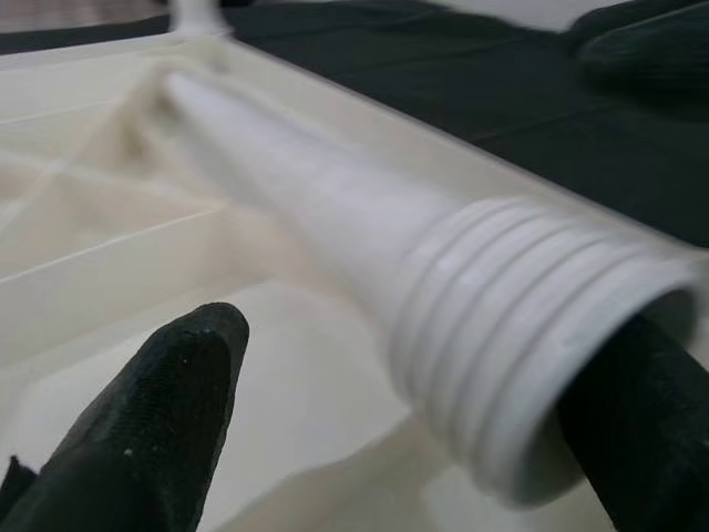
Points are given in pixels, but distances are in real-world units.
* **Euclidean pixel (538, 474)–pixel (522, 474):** 0.4 centimeters
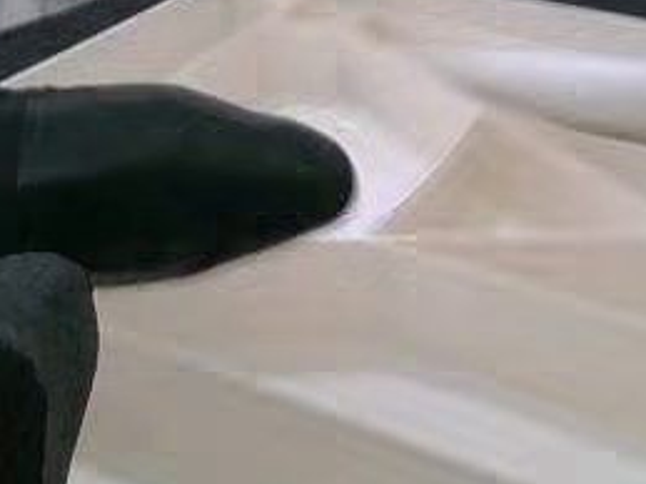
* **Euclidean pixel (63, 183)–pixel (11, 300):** 6.3 centimeters
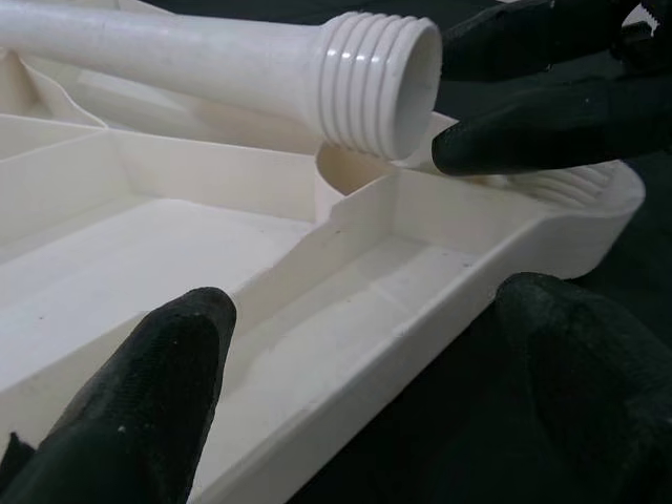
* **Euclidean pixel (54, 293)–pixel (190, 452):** 16.0 centimeters
